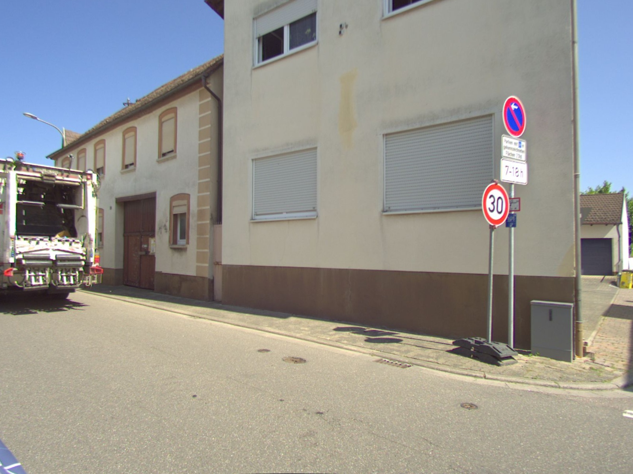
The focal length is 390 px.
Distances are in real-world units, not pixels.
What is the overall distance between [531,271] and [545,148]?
183 centimetres

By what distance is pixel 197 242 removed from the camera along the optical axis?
1093 cm

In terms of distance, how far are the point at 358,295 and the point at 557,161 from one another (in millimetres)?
3944

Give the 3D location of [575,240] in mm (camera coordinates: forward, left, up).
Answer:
(5944, -3738, -47)

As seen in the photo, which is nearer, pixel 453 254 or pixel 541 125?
pixel 541 125

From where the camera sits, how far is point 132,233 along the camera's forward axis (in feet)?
47.1

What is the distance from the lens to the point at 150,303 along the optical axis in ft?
34.8

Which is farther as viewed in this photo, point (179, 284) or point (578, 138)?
point (179, 284)

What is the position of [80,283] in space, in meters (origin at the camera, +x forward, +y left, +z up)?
(8.22, 5.08, -0.99)

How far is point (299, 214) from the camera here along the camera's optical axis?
29.1 feet

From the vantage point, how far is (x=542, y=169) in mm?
6176

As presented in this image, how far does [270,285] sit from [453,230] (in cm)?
434

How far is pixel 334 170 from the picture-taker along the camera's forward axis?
828 centimetres

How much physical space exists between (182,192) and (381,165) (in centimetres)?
651

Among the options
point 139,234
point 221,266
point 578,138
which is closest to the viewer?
point 578,138

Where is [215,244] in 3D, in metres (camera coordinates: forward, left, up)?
(10.71, 2.78, -0.20)

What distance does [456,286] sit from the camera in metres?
6.84

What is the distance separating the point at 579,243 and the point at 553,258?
38 cm

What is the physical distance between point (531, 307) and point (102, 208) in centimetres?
858

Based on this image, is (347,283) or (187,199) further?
(187,199)

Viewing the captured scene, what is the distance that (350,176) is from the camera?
8.03 m

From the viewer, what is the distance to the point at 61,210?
9.99 meters

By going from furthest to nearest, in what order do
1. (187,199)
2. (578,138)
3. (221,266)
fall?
(187,199), (221,266), (578,138)
